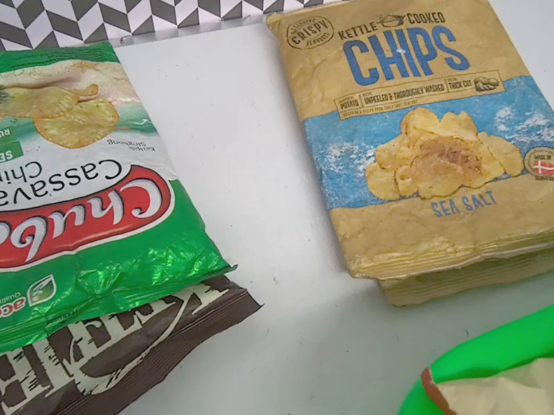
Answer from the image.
Give me the depth of pixel (96, 258).
A) 75.4 cm
B) 15.4 cm
C) 44.4 cm
D) 26.1 cm
Answer: D) 26.1 cm
Pixel (399, 347) — depth?
A) 10.3 cm
B) 17.7 cm
C) 6.0 cm
D) 30.4 cm
Answer: D) 30.4 cm
Please estimate how far pixel (491, 110) lies from pixel (117, 71).
A) 76.2 cm
B) 34.8 cm
Answer: B) 34.8 cm
distance pixel (96, 258) and pixel (81, 188)
A) 6.4 cm
B) 3.4 cm
Answer: A) 6.4 cm
Please report the distance between the lens and pixel (117, 71).
A) 41.8 cm
B) 20.7 cm
Answer: A) 41.8 cm
Estimate the distance that separates pixel (326, 253) and pixel (544, 373).
A) 7.9 cm
B) 16.1 cm
Answer: B) 16.1 cm
